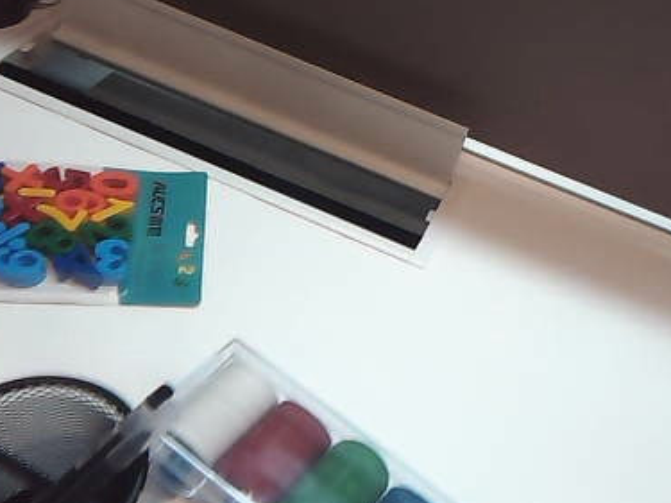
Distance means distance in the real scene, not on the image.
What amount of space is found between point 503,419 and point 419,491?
0.353 ft

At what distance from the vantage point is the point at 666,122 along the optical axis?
0.60 m

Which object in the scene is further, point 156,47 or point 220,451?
point 156,47

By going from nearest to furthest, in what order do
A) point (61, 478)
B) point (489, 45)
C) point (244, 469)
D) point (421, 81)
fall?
point (61, 478) < point (244, 469) < point (489, 45) < point (421, 81)

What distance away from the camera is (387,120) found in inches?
25.99

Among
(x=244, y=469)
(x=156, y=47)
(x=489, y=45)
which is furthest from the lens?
(x=156, y=47)

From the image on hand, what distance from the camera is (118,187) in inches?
23.45

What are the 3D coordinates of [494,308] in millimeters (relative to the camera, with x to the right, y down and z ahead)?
(116, 42, 587)

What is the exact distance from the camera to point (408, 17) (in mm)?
628

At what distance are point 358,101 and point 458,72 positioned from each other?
85 mm

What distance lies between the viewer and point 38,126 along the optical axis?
2.111ft

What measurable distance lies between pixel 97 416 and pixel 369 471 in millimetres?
144

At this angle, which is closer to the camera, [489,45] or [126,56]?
[489,45]

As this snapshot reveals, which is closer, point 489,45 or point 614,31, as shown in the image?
point 614,31

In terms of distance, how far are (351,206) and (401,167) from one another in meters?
0.07

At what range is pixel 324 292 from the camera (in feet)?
1.88

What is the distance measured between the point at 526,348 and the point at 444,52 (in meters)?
0.24

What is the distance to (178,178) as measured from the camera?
62.5 cm

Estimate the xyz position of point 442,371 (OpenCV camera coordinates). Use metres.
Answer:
(0.072, 0.080, 0.541)

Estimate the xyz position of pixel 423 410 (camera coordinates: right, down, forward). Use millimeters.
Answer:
(56, 101, 518)

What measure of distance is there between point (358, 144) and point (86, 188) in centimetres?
21.9

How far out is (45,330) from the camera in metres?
0.52

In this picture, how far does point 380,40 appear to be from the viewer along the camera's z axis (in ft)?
2.14
